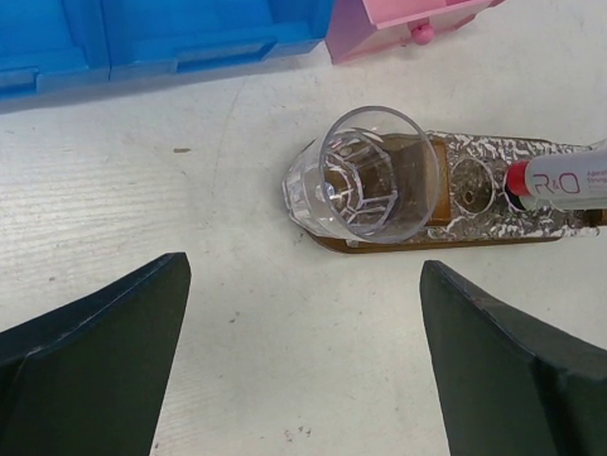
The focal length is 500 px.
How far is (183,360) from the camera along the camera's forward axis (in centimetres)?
35.9

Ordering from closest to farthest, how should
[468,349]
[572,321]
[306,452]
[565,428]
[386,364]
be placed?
[565,428] → [468,349] → [306,452] → [386,364] → [572,321]

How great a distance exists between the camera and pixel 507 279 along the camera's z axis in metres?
0.48

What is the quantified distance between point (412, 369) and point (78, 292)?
0.897ft

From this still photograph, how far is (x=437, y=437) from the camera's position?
436 millimetres

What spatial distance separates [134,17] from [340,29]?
6.14 inches

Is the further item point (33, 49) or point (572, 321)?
point (572, 321)

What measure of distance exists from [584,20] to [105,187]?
1.798 ft

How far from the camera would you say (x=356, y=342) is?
412mm

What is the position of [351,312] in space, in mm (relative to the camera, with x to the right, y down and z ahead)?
(40, 70, 412)

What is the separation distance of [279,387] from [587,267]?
36.2cm

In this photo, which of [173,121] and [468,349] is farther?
[173,121]

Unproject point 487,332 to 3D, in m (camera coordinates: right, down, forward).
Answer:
(0.033, 0.019, 0.089)

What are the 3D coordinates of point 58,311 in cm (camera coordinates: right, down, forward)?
(-4.9, 1.7, 10.1)

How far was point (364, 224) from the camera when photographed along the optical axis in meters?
0.35

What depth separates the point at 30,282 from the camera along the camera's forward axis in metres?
0.33

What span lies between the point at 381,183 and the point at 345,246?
60 millimetres

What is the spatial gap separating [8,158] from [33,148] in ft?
0.05

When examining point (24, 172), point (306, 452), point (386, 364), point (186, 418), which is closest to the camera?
point (24, 172)

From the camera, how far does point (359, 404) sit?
40.9 cm

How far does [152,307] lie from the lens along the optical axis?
0.401 ft

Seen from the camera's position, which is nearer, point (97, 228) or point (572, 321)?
point (97, 228)

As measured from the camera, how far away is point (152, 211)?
0.36 metres
